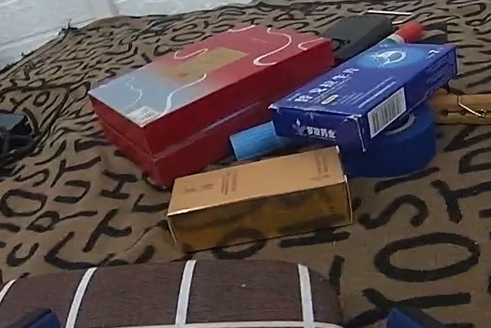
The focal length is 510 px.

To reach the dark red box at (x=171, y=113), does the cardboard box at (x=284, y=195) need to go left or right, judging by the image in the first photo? Left.
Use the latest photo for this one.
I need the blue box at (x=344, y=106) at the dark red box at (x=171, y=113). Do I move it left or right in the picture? Left.
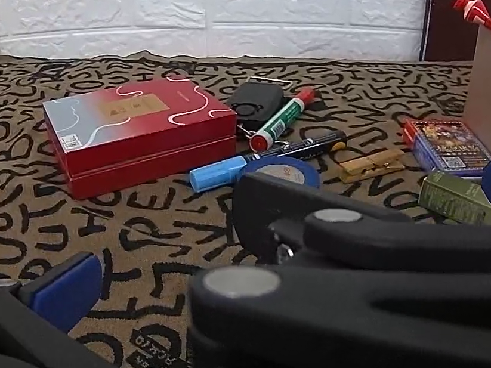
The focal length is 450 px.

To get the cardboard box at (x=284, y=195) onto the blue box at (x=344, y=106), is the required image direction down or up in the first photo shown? Up.
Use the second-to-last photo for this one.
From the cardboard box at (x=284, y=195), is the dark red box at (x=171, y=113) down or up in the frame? Up.
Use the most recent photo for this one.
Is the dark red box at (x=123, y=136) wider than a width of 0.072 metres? Yes.
